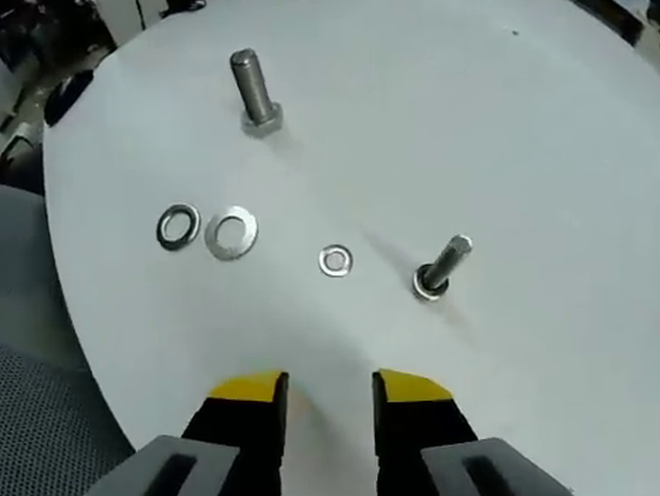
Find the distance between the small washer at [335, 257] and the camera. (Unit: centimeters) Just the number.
17.6

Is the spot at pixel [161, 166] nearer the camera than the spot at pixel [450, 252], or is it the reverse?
spot at pixel [450, 252]

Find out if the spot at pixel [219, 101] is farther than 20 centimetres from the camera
yes

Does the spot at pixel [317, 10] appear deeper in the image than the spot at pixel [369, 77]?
yes

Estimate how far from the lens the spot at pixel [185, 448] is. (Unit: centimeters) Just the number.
5.4

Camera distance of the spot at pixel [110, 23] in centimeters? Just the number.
117.0

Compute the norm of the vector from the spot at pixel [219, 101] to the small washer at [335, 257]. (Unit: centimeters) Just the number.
18.5

